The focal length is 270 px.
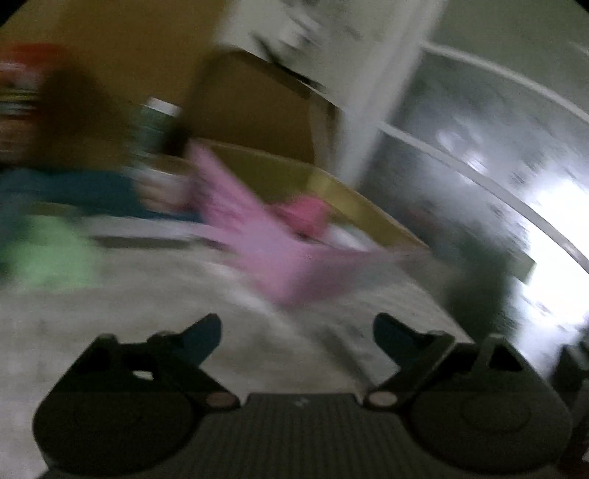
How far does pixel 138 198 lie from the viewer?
292mm

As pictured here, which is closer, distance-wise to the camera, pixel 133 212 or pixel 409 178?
pixel 133 212

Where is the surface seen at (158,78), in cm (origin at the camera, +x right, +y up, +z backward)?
(-23.1, 28.0, -33.1)

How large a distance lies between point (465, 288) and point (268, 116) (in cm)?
53.0

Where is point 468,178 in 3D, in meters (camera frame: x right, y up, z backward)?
(0.349, 0.154, -0.485)

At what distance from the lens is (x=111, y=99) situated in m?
0.301

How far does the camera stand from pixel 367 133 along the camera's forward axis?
642mm

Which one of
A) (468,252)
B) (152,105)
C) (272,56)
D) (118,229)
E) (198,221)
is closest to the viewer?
(118,229)

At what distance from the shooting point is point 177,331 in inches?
6.72

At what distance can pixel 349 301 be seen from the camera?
30.3 centimetres

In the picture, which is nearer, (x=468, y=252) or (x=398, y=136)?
(x=468, y=252)

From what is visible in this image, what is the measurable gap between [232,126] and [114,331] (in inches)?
16.43

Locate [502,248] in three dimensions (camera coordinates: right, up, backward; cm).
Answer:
(39.9, 0.8, -44.0)

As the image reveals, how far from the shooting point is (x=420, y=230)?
573mm

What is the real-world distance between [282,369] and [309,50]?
583 mm

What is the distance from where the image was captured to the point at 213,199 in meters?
0.315

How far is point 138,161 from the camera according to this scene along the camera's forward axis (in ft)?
1.135

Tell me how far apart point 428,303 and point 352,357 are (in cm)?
23.0

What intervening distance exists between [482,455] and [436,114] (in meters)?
0.662

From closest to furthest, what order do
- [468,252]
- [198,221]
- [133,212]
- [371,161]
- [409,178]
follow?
1. [133,212]
2. [198,221]
3. [468,252]
4. [409,178]
5. [371,161]

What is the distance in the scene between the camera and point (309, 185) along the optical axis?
578mm

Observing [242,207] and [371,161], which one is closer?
[242,207]

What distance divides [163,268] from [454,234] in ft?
1.762
